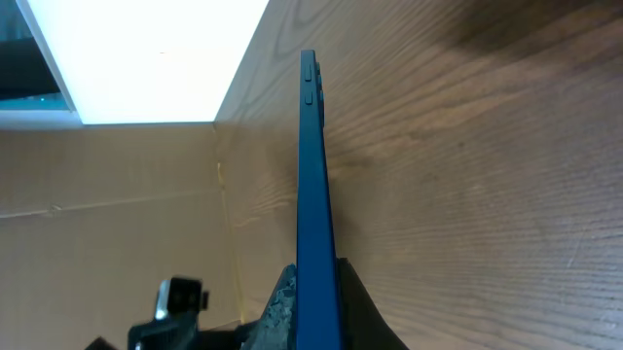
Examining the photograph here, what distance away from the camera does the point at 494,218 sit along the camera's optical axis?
0.768ft

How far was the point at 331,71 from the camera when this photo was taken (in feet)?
1.317

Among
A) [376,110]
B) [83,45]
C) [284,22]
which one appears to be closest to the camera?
[376,110]

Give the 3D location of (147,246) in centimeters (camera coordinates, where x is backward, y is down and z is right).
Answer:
(-80.9, 18.8, -41.5)

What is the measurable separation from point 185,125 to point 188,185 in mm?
177

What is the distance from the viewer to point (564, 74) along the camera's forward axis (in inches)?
7.44

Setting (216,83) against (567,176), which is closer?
(567,176)

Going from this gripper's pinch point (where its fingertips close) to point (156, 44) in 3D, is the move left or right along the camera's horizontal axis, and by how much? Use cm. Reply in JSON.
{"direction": "left", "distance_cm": 28.8}

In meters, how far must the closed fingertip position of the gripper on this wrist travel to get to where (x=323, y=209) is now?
0.029

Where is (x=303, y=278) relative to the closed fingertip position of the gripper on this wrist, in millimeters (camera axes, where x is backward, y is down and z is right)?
(25, -12, -1)

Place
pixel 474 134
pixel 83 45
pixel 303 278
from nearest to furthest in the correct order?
pixel 303 278, pixel 474 134, pixel 83 45

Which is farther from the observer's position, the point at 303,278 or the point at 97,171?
the point at 97,171

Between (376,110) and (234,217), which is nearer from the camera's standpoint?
(376,110)

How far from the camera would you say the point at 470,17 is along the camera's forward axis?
0.775 feet

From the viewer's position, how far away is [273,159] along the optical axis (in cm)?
59.8

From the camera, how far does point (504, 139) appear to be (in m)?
0.223

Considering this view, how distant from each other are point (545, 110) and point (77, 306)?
0.923m

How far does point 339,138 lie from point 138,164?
66.3 centimetres

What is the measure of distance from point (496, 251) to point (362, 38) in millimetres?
248

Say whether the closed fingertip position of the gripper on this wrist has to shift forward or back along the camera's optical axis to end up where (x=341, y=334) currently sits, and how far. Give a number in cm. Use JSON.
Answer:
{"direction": "back", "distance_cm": 3.3}

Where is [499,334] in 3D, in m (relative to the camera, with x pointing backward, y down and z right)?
(-0.239, 0.123, 0.146)

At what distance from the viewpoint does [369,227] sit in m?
0.366

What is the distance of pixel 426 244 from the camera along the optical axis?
0.966 ft

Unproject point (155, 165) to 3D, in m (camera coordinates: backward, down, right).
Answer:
(-0.862, -0.022, -0.420)

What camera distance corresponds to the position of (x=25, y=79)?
68.5 centimetres

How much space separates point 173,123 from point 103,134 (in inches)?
6.97

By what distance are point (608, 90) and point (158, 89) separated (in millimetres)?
797
